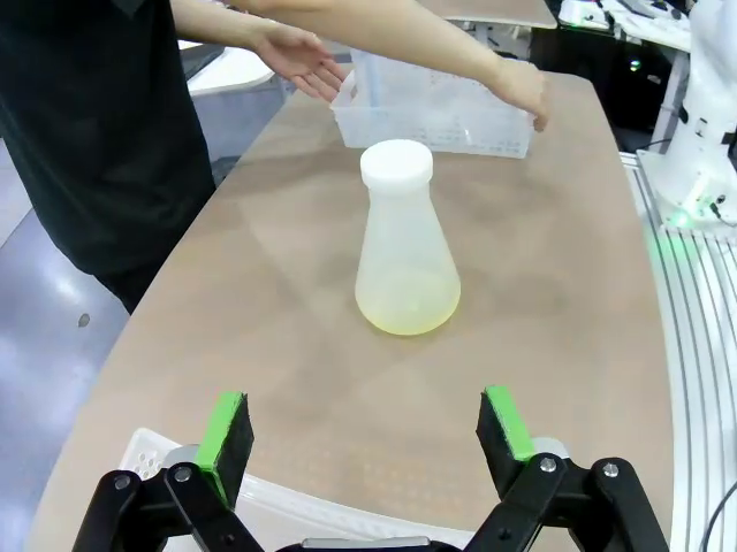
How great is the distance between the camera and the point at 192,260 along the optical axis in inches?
19.57

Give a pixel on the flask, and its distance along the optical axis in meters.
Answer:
(404, 236), 0.318 meters

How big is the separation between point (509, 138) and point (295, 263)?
0.329 m

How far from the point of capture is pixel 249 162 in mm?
623

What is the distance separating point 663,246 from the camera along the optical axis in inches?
22.84

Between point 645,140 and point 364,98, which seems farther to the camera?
point 645,140

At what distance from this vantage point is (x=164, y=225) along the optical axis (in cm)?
53.7

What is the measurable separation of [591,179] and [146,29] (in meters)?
0.611

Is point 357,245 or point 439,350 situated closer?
point 439,350

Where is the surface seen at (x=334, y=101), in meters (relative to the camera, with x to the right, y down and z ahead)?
(-0.047, -0.263, 0.565)

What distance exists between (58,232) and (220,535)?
0.574 metres

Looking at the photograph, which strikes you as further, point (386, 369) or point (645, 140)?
point (645, 140)

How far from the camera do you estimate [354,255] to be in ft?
1.528

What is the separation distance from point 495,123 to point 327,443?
0.436 m

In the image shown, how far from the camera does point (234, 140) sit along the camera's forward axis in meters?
2.434

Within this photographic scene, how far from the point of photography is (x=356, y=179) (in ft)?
1.822

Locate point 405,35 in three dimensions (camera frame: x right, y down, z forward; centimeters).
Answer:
(4.1, -25.9, 38.0)

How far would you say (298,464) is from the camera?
1.064ft
